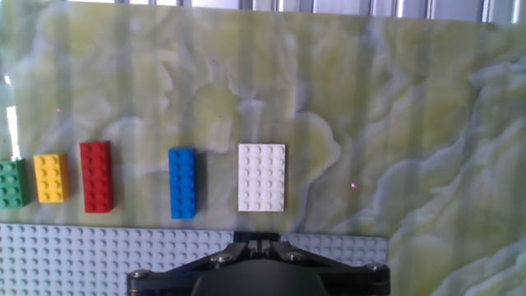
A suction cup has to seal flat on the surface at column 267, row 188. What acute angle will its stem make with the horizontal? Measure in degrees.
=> 88°
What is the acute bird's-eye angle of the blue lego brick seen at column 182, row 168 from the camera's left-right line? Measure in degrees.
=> 89°
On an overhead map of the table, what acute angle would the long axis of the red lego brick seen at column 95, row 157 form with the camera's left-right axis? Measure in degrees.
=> 90°
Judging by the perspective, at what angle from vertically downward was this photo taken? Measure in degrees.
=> 10°
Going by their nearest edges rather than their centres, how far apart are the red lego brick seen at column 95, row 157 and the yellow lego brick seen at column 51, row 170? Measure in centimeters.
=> 1.1 cm
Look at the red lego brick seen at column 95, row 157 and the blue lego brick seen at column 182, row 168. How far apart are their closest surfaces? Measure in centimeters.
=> 3.9 cm
